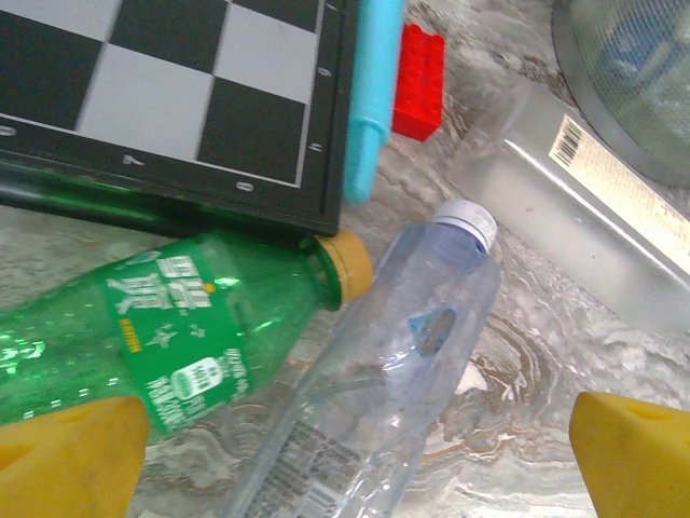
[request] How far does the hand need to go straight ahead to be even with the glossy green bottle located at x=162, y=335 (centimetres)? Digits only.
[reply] 3.0
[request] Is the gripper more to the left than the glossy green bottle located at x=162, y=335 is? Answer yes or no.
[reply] No.
